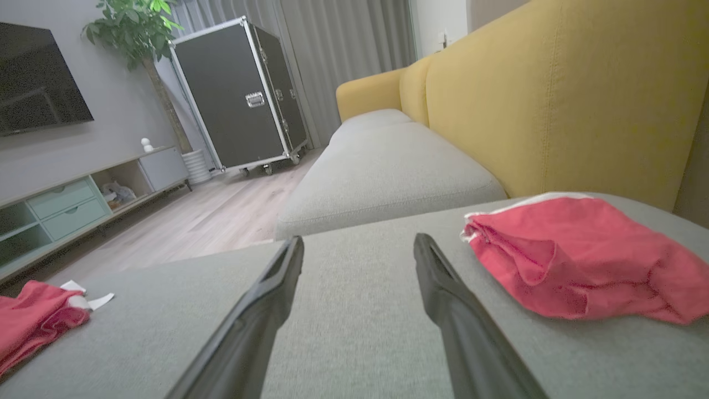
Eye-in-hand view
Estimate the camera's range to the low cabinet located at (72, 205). Roughly 171.9 cm.
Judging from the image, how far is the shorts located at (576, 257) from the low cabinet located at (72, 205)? Roughly 253.0 cm.
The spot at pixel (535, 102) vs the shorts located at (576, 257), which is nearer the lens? The shorts located at (576, 257).
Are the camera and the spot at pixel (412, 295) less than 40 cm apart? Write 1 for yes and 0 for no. 1
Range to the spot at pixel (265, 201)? Roughly 195.0 cm.
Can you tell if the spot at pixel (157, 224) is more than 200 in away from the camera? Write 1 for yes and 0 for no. 0
